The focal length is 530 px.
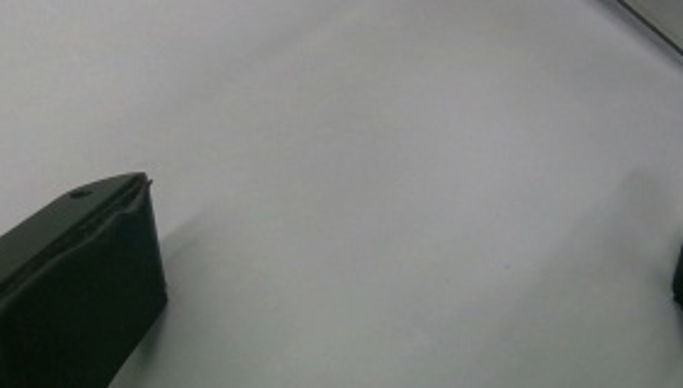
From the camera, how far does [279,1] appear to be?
12.6 centimetres

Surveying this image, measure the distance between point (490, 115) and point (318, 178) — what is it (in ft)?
0.128

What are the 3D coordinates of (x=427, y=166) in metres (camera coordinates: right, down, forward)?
(0.018, -0.006, 0.107)

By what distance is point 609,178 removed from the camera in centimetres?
10.3

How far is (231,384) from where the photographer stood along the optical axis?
93 millimetres

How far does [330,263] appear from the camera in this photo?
100mm

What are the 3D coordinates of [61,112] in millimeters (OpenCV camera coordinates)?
(-59, -17, 117)

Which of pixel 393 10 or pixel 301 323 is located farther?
pixel 393 10

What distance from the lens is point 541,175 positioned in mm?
104

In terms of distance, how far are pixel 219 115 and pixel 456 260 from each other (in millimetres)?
58

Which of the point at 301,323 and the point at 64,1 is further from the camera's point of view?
the point at 64,1

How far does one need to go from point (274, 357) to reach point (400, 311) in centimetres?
2.4

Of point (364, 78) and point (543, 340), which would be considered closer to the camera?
point (543, 340)

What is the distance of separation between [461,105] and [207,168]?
55 mm

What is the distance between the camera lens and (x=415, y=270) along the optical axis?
98 mm

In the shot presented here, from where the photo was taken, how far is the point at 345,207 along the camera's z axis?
10.4 centimetres

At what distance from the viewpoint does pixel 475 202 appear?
0.103m

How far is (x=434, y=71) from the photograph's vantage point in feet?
0.379

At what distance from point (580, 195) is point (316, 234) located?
2.10 inches

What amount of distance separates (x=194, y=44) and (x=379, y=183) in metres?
0.054

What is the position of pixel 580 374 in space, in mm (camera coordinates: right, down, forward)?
(42, 32, 89)
